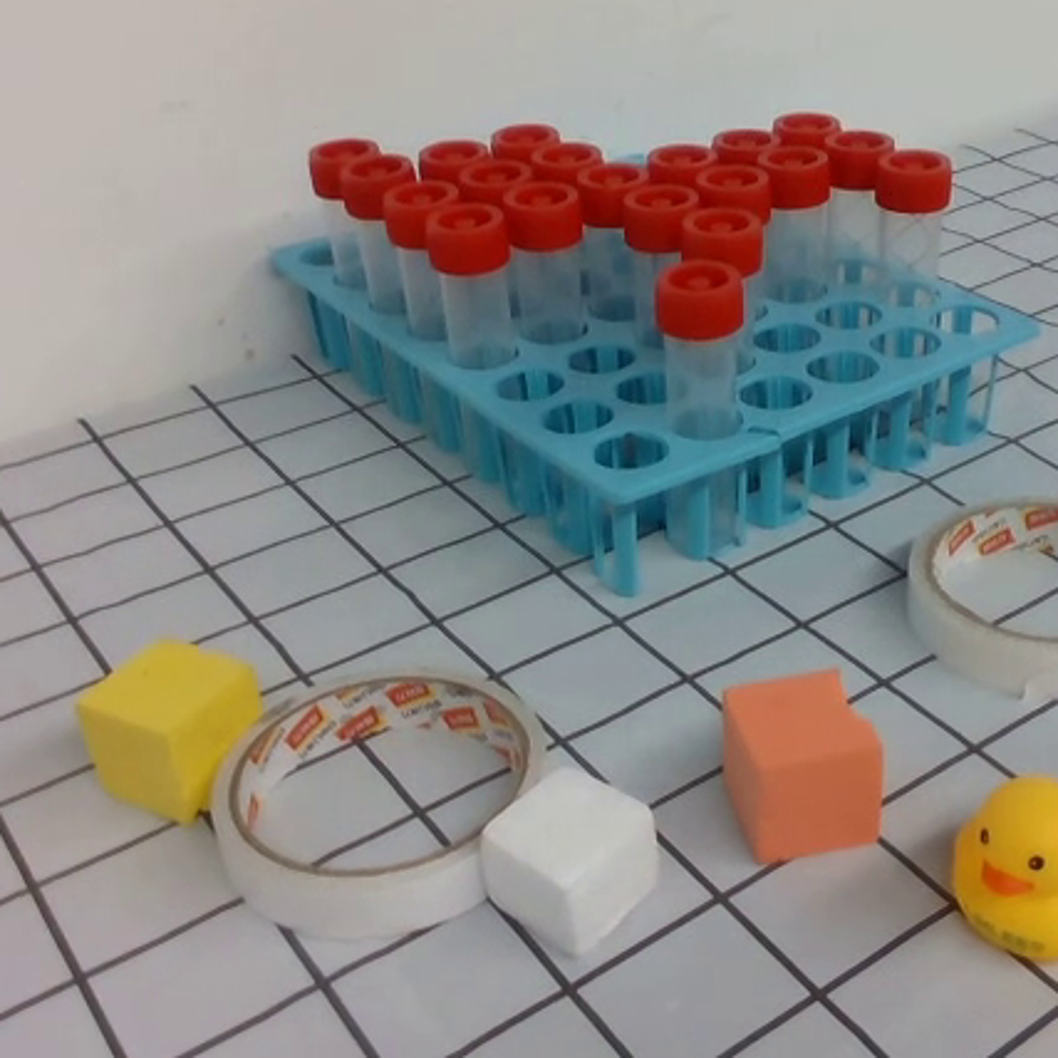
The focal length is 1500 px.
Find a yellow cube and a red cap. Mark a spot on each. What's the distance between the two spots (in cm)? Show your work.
Yellow cube: at (159, 722), depth ≈ 42.2 cm
Red cap: at (915, 177), depth ≈ 59.9 cm
Difference across the image ≈ 30.1 cm
Depth difference = 59.9 − 42.2 = 17.7 cm
Straight-line distance = √(difference across the image² + depth difference²) = √(30.1² + 17.7²) = 34.9 cm
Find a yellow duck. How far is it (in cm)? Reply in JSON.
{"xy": [1046, 868], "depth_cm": 37.2}
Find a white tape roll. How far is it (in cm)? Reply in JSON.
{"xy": [1024, 665], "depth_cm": 47.7}
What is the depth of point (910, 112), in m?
0.926
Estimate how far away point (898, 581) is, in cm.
53.7
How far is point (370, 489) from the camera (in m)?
0.604
